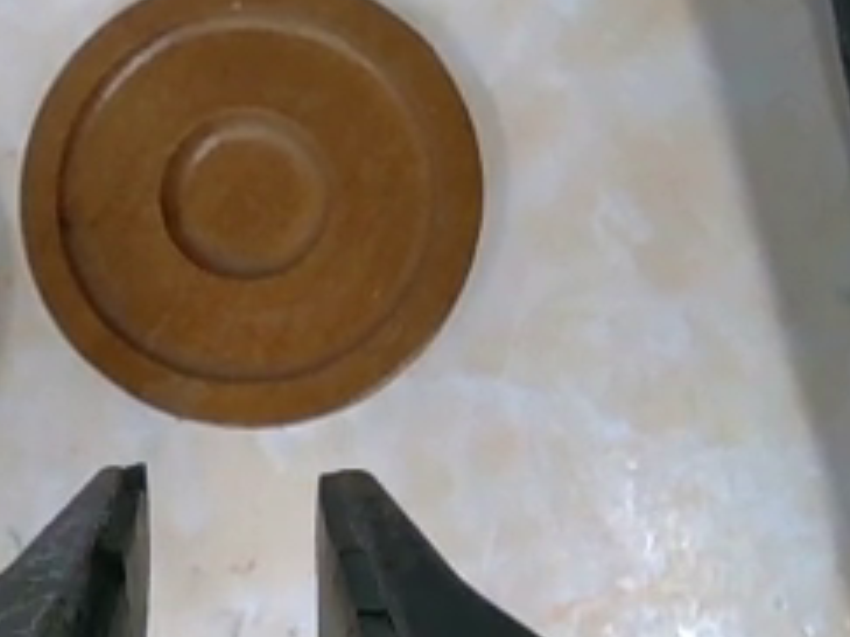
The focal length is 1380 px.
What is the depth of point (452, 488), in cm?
32.0
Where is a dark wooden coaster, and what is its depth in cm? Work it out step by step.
Position in the image: (253, 169)
Endpoints: (26, 199), (480, 199)
Size in the image = 480 - 26 = 454 px
Real size ≈ 10.7 cm
Depth = focal length * real size / size in the image = 1380 * 10.7 / 454 = 32.5 cm
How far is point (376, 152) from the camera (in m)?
0.323
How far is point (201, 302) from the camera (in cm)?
32.1
